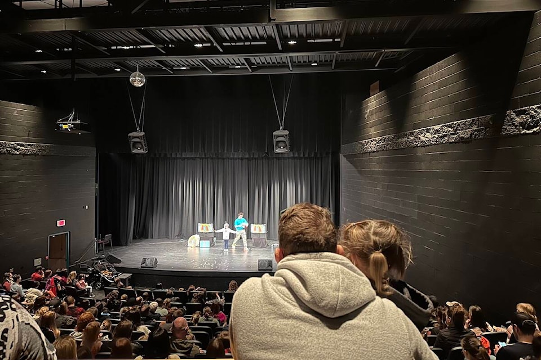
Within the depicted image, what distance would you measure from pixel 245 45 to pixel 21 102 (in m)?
8.65

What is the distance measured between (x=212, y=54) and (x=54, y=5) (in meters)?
3.33

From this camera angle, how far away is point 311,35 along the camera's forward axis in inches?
335

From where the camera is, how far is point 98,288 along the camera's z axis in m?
11.0

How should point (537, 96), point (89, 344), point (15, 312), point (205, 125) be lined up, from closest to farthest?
point (15, 312), point (89, 344), point (537, 96), point (205, 125)

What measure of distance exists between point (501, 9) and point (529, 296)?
3917mm

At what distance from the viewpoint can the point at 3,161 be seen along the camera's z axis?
1040 centimetres

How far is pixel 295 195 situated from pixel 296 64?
6684mm

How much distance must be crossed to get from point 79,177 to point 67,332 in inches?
365

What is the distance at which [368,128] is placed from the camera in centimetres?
1082

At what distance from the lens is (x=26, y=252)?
11.1 m

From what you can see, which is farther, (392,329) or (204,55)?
(204,55)

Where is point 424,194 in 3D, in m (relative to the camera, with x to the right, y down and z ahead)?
(2.96, 0.29, 7.82)

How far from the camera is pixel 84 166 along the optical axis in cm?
1387

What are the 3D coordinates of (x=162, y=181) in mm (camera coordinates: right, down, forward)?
(-4673, 61, 17594)

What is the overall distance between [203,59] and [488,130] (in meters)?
6.53

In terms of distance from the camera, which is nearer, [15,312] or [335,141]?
[15,312]

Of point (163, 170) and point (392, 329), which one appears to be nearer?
point (392, 329)

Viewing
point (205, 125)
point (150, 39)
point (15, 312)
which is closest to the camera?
point (15, 312)

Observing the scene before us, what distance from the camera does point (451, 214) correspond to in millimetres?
6953

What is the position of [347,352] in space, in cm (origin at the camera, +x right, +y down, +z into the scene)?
(21, 48, 112)

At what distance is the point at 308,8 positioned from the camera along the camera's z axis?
257 inches

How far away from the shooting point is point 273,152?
51.2ft
